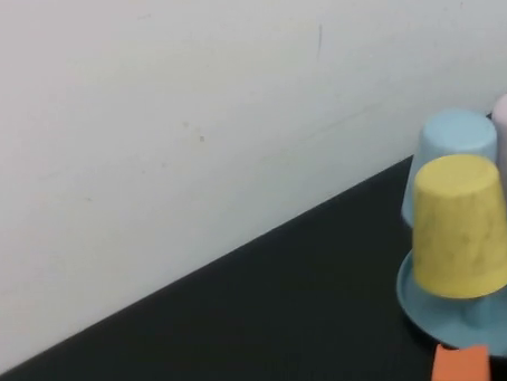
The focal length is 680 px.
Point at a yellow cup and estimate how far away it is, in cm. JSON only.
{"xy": [465, 258], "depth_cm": 49.7}
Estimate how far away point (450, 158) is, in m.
0.506
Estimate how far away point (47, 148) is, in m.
0.576
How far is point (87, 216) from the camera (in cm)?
62.4
